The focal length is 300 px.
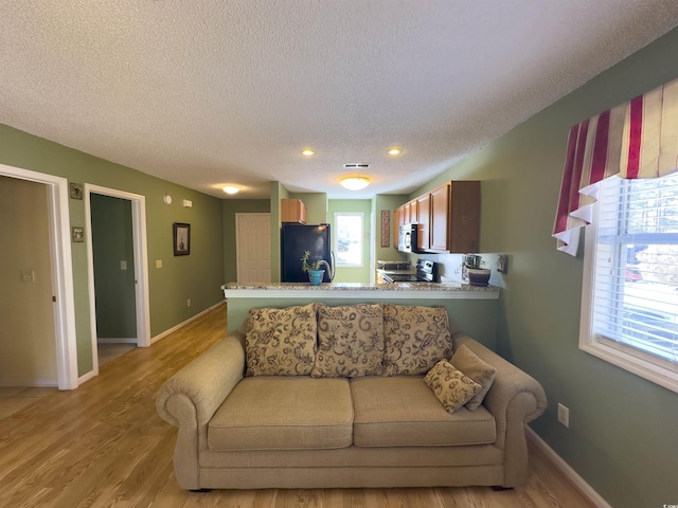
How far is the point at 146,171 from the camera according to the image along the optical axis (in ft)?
12.8

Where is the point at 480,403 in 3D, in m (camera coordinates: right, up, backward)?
(0.83, -0.88, -1.76)

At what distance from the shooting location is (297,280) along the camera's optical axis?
14.6 ft

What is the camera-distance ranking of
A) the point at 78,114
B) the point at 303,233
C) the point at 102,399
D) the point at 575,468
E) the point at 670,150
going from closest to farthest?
1. the point at 670,150
2. the point at 575,468
3. the point at 78,114
4. the point at 102,399
5. the point at 303,233

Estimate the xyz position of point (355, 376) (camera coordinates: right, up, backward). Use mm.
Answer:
(122, -908, -2209)

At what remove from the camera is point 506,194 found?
8.07ft

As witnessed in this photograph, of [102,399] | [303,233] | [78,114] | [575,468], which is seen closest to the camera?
[575,468]

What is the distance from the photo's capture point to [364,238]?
677cm

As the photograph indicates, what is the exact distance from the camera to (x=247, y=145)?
8.97 ft

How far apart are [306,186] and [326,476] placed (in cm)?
392

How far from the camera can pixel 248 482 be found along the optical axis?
168 centimetres

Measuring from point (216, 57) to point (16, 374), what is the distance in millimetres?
3682

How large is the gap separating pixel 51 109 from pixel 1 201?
159cm

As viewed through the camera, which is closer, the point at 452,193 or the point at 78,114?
the point at 78,114

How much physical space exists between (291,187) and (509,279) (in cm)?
353

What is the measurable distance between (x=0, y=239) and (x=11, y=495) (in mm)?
2385

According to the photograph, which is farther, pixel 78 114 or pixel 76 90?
pixel 78 114

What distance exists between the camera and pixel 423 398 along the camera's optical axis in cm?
187

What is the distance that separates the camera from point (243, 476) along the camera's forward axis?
1682 millimetres

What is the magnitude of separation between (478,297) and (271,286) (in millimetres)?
1832

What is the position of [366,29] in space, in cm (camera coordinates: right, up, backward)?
(11, 95, -126)

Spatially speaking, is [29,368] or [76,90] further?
[29,368]

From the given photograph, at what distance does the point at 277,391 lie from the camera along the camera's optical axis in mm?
1968
